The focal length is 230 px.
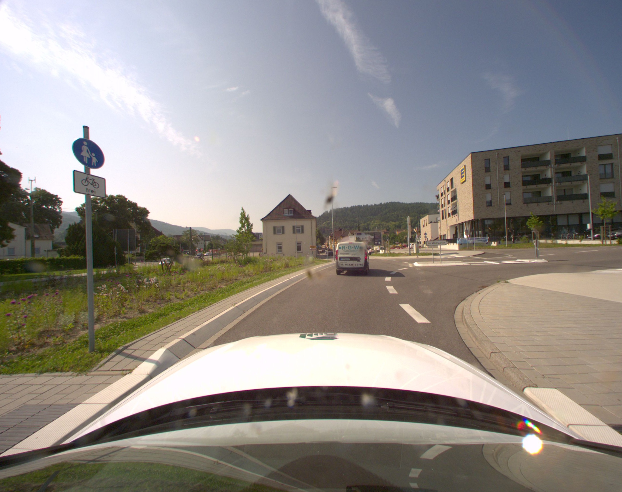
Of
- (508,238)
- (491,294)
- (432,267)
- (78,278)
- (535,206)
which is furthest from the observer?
(535,206)

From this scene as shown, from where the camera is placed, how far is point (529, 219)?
1331 inches

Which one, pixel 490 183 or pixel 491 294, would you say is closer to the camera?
pixel 491 294

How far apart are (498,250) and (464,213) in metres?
17.1

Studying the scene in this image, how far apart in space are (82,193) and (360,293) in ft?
22.2

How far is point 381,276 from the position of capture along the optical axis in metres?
12.0

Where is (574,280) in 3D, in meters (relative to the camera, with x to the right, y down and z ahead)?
(9.39, 1.27, 8.43)

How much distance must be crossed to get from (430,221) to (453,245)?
3807 centimetres

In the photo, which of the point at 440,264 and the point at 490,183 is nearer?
the point at 440,264

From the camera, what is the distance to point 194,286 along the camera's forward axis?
32.7 feet

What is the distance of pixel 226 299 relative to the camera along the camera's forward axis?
617 centimetres

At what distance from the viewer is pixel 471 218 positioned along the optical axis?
44.2 meters

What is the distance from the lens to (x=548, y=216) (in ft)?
135

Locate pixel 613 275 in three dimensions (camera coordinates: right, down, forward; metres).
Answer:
(11.70, 1.21, 9.12)

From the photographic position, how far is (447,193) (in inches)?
2289

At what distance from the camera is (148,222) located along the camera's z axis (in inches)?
2792

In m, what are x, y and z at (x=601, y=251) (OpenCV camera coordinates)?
(23.90, 0.60, 19.47)

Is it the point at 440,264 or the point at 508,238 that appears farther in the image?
the point at 508,238

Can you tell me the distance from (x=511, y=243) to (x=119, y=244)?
214 ft

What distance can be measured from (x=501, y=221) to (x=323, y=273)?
170 ft

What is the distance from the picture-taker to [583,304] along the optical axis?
509 centimetres

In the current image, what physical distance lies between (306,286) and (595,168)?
184ft

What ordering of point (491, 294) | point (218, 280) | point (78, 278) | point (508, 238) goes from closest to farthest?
1. point (491, 294)
2. point (218, 280)
3. point (78, 278)
4. point (508, 238)
